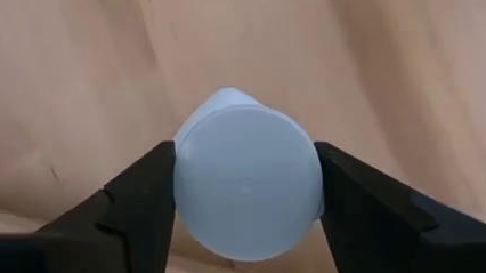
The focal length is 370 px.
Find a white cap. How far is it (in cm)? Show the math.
Pixel: (248, 179)
Edges: (191, 232), (298, 124)
Size in pixels = √((298 - 191)² + (232 - 124)²) = 152 px
True size ≈ 4.0 cm
Distance from the camera = focal length · true size / size in pixels = 370 · 4.0 / 152 = 9.7 cm
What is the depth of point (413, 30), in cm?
21.9
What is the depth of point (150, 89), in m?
0.228
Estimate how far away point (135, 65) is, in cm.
22.8
